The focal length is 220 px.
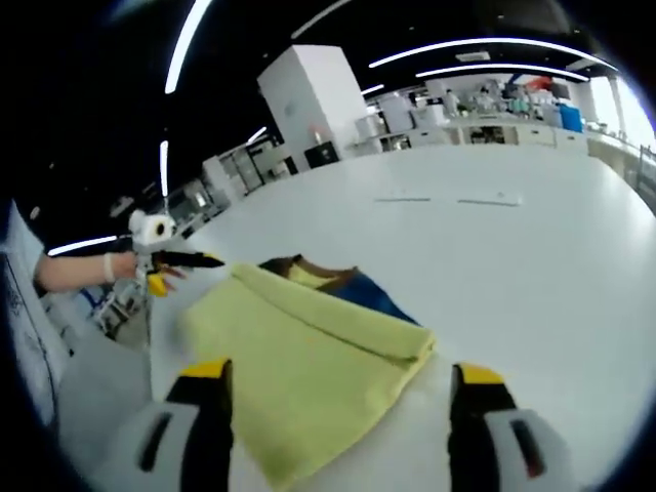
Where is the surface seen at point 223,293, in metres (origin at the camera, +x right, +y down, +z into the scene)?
(-0.211, 0.054, 0.353)

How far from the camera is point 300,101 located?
2276 mm

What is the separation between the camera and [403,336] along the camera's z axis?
16.0 centimetres

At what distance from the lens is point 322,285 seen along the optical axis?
0.265m

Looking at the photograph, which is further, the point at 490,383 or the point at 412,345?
the point at 412,345

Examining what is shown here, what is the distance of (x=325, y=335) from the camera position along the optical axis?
0.199 meters

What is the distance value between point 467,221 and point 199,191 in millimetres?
6540

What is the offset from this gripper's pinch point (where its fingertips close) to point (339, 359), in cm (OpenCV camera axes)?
(-1.1, 2.5, 4.2)

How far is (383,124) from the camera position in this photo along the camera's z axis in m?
2.164

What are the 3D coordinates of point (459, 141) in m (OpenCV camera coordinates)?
(1.583, -1.608, 2.159)

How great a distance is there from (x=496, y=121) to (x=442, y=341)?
262.5 centimetres

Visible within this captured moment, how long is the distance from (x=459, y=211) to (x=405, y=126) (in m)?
2.247

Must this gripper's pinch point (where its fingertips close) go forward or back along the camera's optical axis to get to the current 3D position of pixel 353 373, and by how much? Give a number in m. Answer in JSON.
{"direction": "forward", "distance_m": 0.025}

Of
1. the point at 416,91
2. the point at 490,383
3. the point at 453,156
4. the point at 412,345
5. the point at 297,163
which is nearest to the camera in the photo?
the point at 490,383

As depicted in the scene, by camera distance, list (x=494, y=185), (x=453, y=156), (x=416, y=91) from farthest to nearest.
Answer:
(x=416, y=91) → (x=453, y=156) → (x=494, y=185)

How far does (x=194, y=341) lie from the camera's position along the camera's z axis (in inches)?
10.67

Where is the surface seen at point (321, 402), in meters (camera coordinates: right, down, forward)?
(-0.013, 0.106, 0.140)

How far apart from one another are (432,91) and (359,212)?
23.081 feet

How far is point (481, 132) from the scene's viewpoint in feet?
10.576

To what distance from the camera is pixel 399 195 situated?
1.405 ft

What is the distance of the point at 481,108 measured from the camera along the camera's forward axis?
3279 mm

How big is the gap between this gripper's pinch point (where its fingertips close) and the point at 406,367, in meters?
0.045

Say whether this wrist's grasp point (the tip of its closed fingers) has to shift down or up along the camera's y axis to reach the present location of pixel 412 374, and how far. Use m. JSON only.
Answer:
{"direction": "down", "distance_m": 0.026}

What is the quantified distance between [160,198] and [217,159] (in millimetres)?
1998

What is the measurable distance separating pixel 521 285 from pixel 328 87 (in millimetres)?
3172

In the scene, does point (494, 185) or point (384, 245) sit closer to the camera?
point (384, 245)

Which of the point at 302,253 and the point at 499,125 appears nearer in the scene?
the point at 302,253
